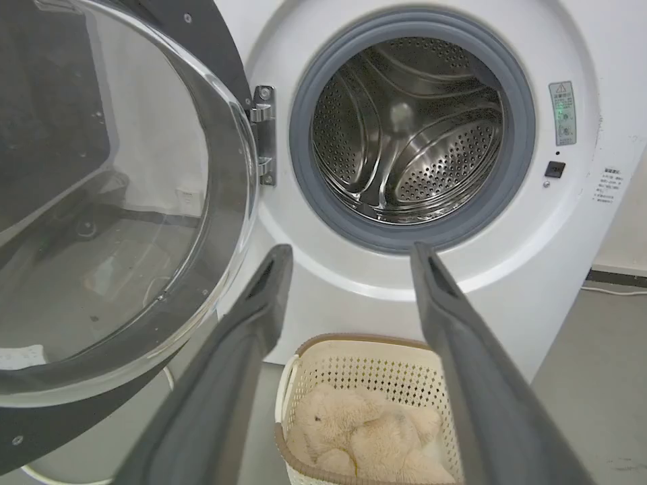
Q1. In this picture, how far from the camera is the surface at (618, 264)?
1) 50 centimetres 2) 96 centimetres 3) 183 centimetres
A1. 2

Q2. Between the machine at (518, 283) and the surface at (508, 155), what's the distance?
1) 10 centimetres 2) 41 centimetres 3) 20 centimetres 4) 85 centimetres
A2. 3

Q3. Is the surface at (617, 139) or the machine at (518, 283) the nearer one?
1) the surface at (617, 139) 2) the machine at (518, 283)
A3. 1

